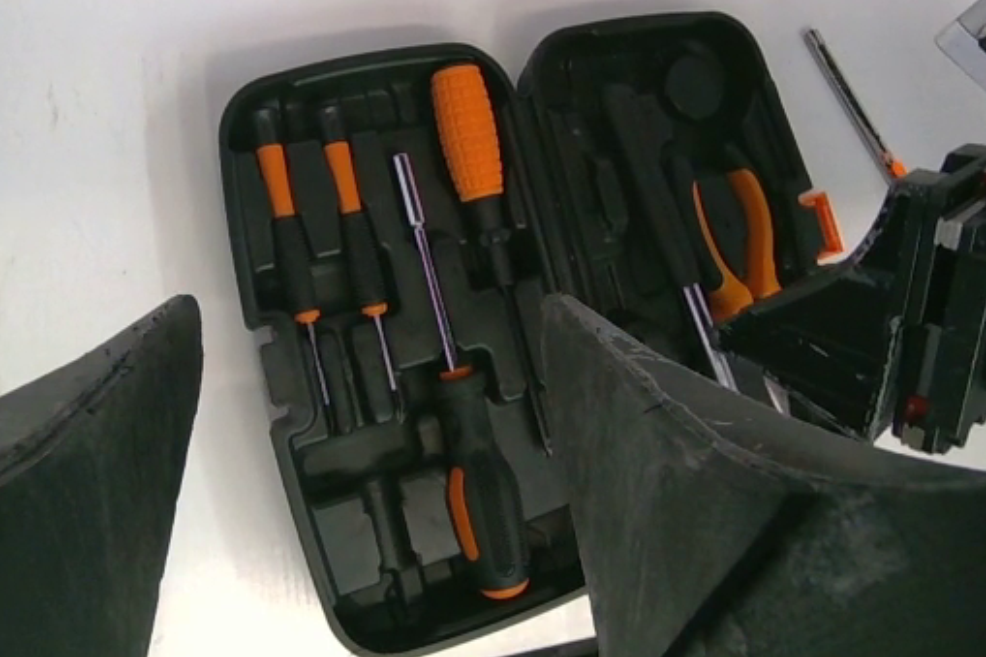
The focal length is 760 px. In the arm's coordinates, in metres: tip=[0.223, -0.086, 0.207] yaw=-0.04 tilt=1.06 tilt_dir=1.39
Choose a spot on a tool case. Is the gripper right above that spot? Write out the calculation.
Tool case: at (365, 468)
Spot straight below the gripper: (274, 335)
Error right in the image ≈ 0.042 m
Error up in the image ≈ -0.057 m
Image right, in the arm's axes = (cos(yaw), sin(yaw)) = (cos(-0.04), sin(-0.04)) = (0.999, -0.040)
Image up, in the arm's axes = (-sin(yaw), cos(yaw)) = (0.040, 0.999)
Move = error right * image right + error up * image up = 0.042 * (0.999, -0.040) + (-0.057) * (0.040, 0.999) = (0.040, -0.059) m
Target = tip + move = (0.223, -0.086) + (0.040, -0.059) = (0.263, -0.145) m
Length of the move = sqrt(0.040^2 + (-0.059)^2) = 0.071 m
Lined up (within 0.02 m)? 0.071 >= 0.02, so no
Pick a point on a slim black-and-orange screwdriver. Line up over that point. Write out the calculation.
Slim black-and-orange screwdriver: at (287, 229)
Spot straight below the gripper: (274, 335)
Error right in the image ≈ 0.005 m
Error up in the image ≈ 0.044 m
Image right, in the arm's axes = (cos(yaw), sin(yaw)) = (cos(-0.04), sin(-0.04)) = (0.999, -0.040)
Image up, in the arm's axes = (-sin(yaw), cos(yaw)) = (0.040, 0.999)
Move = error right * image right + error up * image up = 0.005 * (0.999, -0.040) + 0.044 * (0.040, 0.999) = (0.007, 0.044) m
Target = tip + move = (0.223, -0.086) + (0.007, 0.044) = (0.230, -0.042) m
Length of the move = sqrt(0.007^2 + 0.044^2) = 0.045 m
Already lined up (within 0.02 m)? 0.045 >= 0.02, so no
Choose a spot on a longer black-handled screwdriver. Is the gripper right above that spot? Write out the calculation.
Longer black-handled screwdriver: at (485, 500)
Spot straight below the gripper: (274, 335)
Error right in the image ≈ 0.091 m
Error up in the image ≈ -0.070 m
Image right, in the arm's axes = (cos(yaw), sin(yaw)) = (cos(-0.04), sin(-0.04)) = (0.999, -0.040)
Image up, in the arm's axes = (-sin(yaw), cos(yaw)) = (0.040, 0.999)
Move = error right * image right + error up * image up = 0.091 * (0.999, -0.040) + (-0.070) * (0.040, 0.999) = (0.088, -0.074) m
Target = tip + move = (0.223, -0.086) + (0.088, -0.074) = (0.311, -0.160) m
Length of the move = sqrt(0.088^2 + (-0.074)^2) = 0.115 m
Lined up (within 0.02 m)? 0.115 >= 0.02, so no
